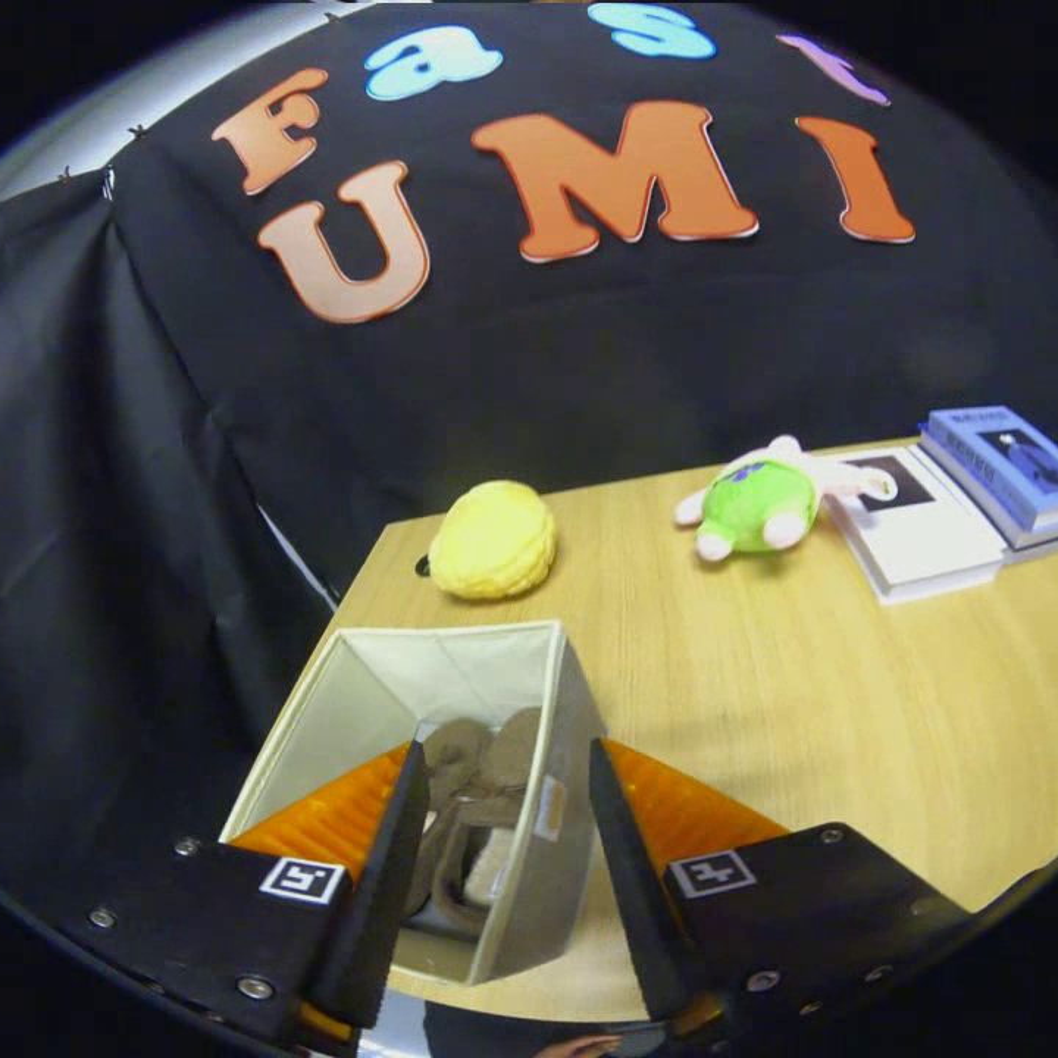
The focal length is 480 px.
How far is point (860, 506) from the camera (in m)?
0.455
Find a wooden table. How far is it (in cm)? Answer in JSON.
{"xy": [847, 704], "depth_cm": 32.1}
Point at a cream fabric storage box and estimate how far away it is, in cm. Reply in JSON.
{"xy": [376, 704], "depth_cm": 37.2}
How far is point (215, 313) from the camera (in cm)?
71.0
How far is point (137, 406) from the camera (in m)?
0.694
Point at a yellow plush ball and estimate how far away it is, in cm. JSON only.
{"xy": [495, 541], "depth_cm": 53.4}
